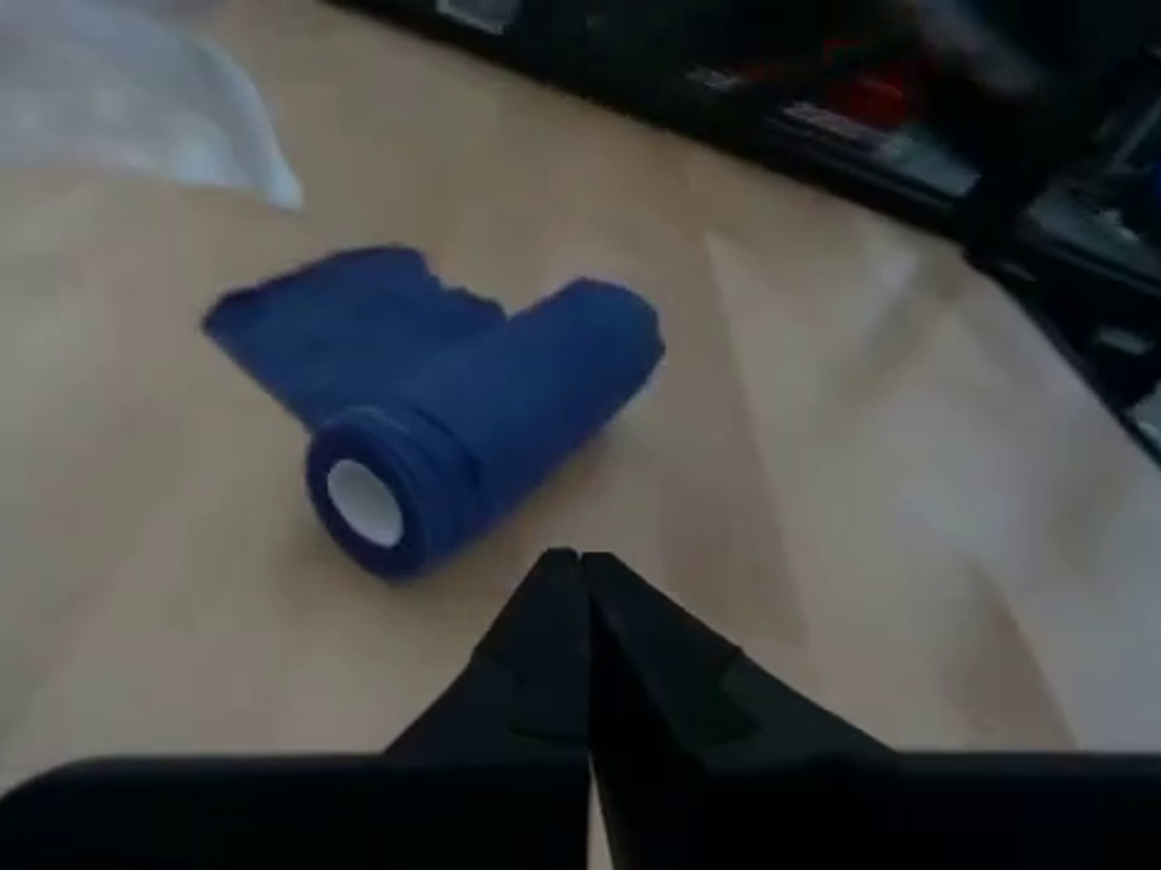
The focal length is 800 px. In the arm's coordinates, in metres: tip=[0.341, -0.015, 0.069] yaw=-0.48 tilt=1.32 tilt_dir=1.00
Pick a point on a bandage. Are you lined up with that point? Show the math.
Bandage: pixel (457, 422)
Spot straight below the gripper: (436, 848)
Error right in the picture ≈ -0.015 m (measured in the arm's xy plane; from this camera angle, the point appears right of the landing spot)
Error up in the picture ≈ 0.076 m
Picture right, in the arm's axes = (cos(yaw), sin(yaw)) = (cos(-0.48), sin(-0.48)) = (0.887, -0.462)
Picture up, in the arm's axes = (-sin(yaw), cos(yaw)) = (0.462, 0.887)
Move = error right × picture right + error up × picture up = -0.015 × (0.887, -0.462) + 0.076 × (0.462, 0.887) = (0.022, 0.074) m
Target = tip + move = (0.341, -0.015) + (0.022, 0.074) = (0.363, 0.059) m
Length of the move = √(0.022² + 0.074²) = 0.077 m
Lined up (within 0.02 m)? 0.077 ≥ 0.02, so no
